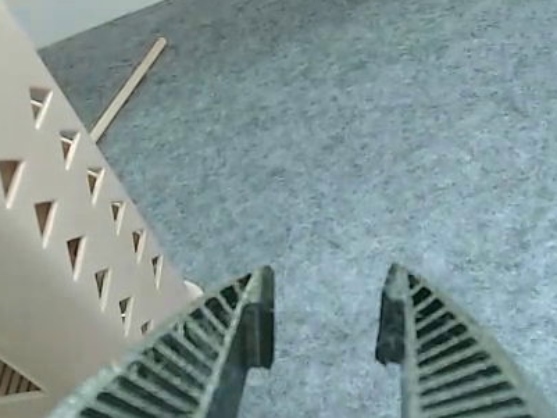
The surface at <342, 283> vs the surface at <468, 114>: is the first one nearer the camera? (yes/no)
yes
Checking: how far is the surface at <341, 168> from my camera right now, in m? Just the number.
0.301
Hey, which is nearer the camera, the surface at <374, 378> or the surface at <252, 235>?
surface at <374, 378>
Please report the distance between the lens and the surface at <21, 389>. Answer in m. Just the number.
0.202
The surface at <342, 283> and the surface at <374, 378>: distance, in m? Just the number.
0.043
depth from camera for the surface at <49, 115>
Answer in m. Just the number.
0.174
